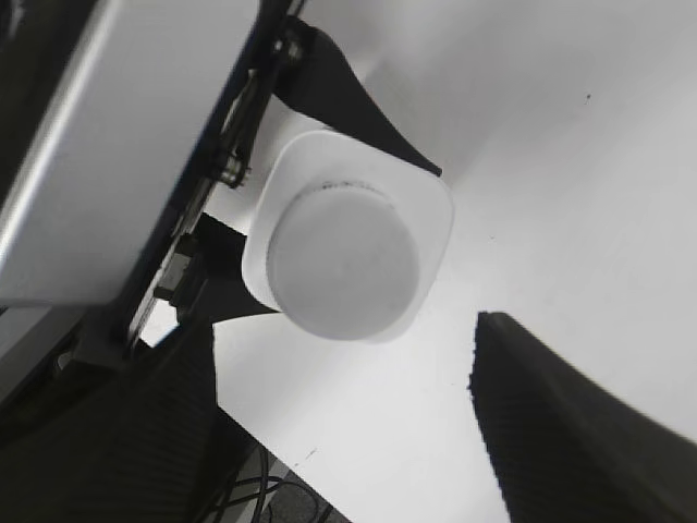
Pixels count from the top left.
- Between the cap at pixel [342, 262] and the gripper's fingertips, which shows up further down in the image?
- the gripper's fingertips
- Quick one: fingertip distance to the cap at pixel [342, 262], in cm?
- 2.8 cm
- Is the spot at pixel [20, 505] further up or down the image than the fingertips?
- down
